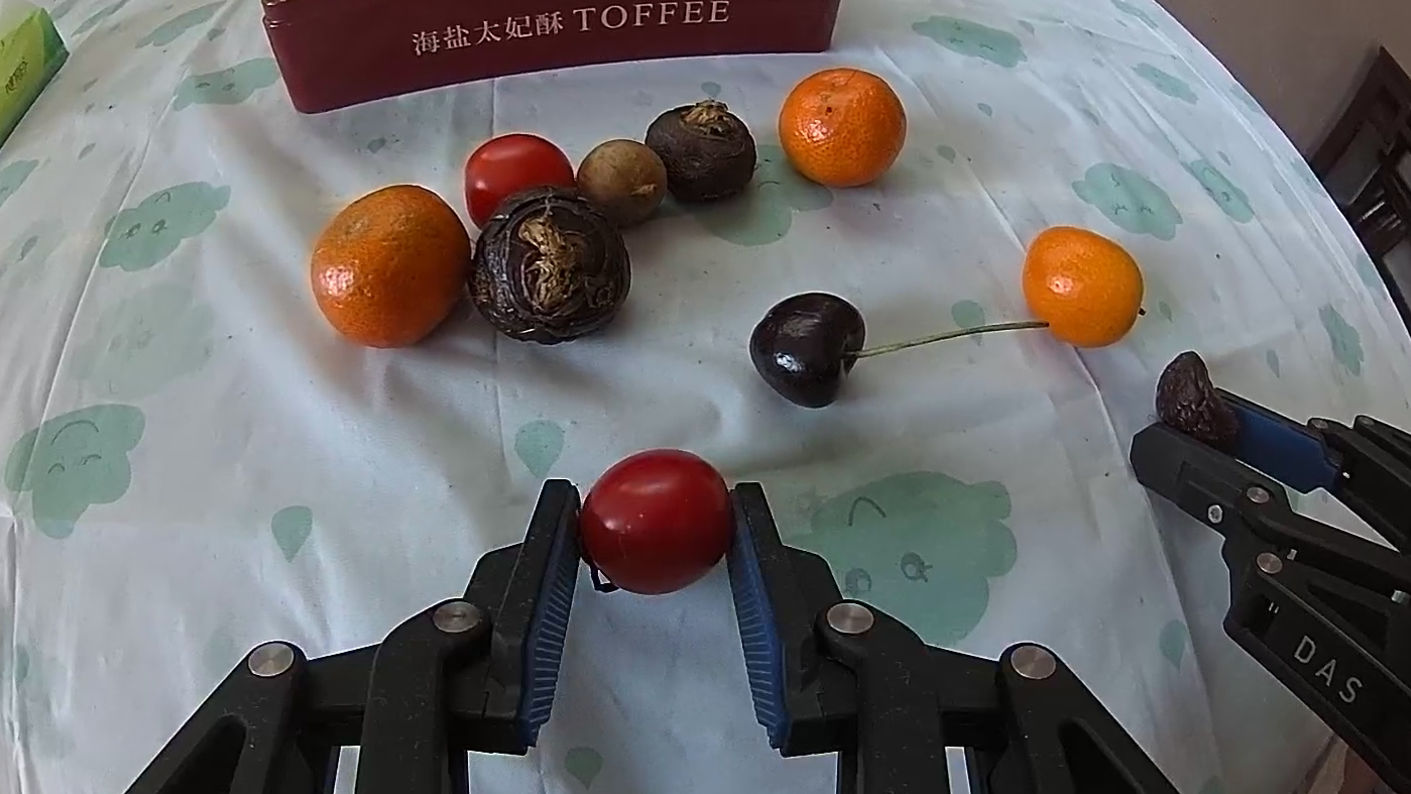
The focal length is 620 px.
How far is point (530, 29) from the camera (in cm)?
20.8
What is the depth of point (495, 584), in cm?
8.5
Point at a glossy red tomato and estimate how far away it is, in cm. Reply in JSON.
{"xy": [655, 522], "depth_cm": 10.5}
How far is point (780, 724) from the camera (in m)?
0.064
